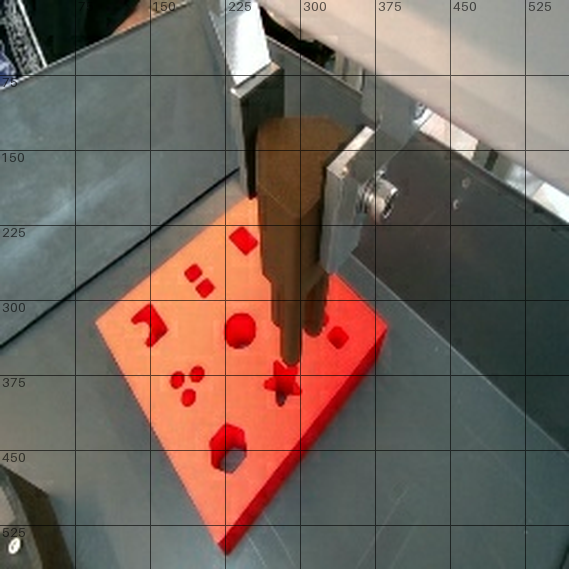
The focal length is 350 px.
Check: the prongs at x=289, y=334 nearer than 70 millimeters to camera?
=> no
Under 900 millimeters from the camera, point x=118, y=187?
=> yes
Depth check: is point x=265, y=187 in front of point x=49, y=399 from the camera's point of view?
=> yes
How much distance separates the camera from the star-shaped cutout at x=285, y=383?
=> 362 millimeters
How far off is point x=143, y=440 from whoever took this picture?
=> 371 millimeters
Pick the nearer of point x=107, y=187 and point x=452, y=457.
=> point x=452, y=457
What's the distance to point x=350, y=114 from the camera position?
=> 399 millimeters
